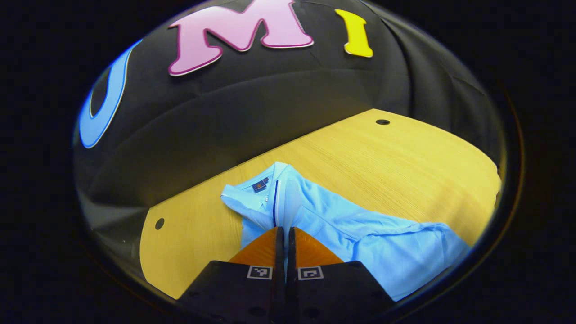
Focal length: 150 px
The point at x=186, y=147 sits 29.8 cm from the camera.
The z-distance from the camera to the point at x=402, y=118 is 37.3 cm.
Between the point at x=175, y=184 and the point at x=384, y=232, the one closer to the camera is the point at x=384, y=232.
Looking at the point at x=177, y=172 and the point at x=376, y=167, the camera sits closer to the point at x=376, y=167.
